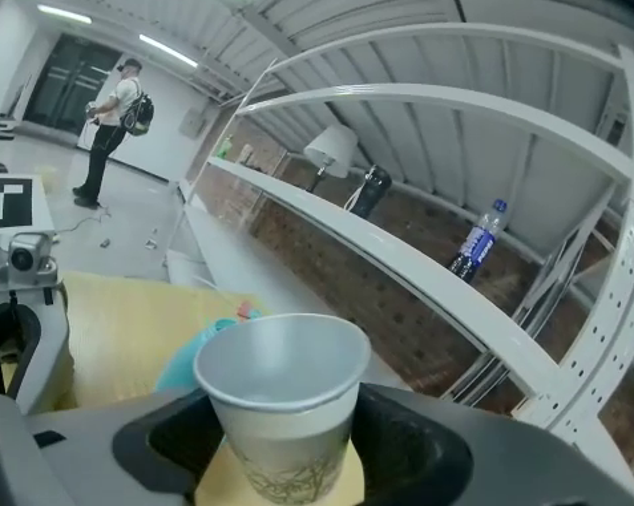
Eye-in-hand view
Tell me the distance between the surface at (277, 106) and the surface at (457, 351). 1412 mm.
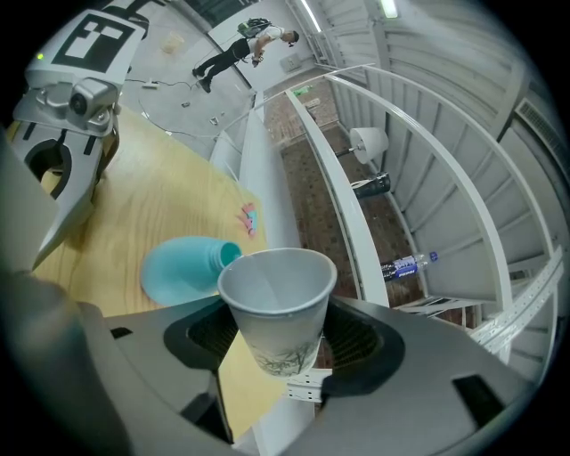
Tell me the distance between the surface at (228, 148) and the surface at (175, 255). 1551 mm.
